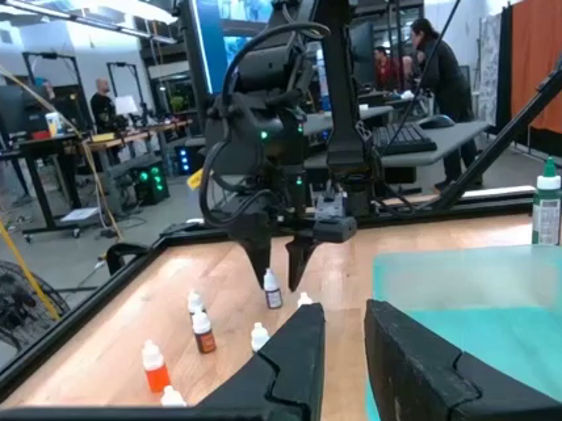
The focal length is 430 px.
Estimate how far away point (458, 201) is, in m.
0.76
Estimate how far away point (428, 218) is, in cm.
74.0
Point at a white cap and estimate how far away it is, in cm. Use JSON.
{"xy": [258, 331], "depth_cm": 39.3}
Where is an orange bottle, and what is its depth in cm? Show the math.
Location: (152, 356)
Edges: (147, 341), (162, 392)
Size in pixels = √((162 - 147)² + (392 - 341)²) = 53 px
Real size ≈ 4.9 cm
Distance = focal length · real size / size in pixels = 430 · 4.9 / 53 = 39.8 cm
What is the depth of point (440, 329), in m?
0.43
